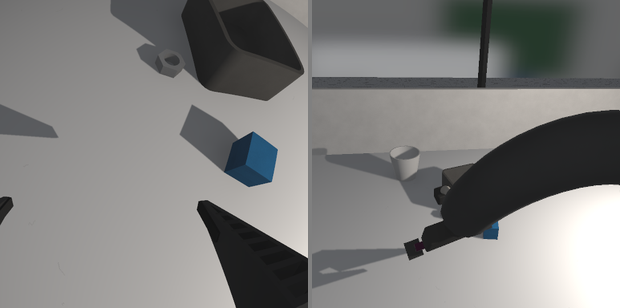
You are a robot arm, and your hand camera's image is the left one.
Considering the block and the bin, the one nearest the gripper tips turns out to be the block.
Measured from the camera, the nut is 8.0 in away.
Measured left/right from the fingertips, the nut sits 2.5 in to the right.
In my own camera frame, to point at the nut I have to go up.
